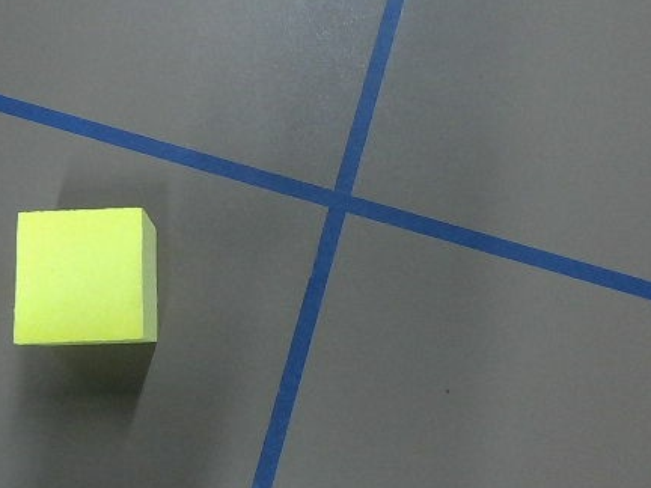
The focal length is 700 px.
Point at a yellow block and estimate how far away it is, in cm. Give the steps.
Position in the image: (86, 261)
Edge pixels: (85, 210), (85, 342)
Span in the image = 342 − 210 = 132 px
Physical span ≈ 6.2 cm
Distance = focal length × physical span / span in the image = 700 × 6.2 / 132 = 32.9 cm
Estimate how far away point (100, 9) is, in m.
0.424
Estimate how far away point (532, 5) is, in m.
0.423
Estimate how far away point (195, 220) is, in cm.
39.2
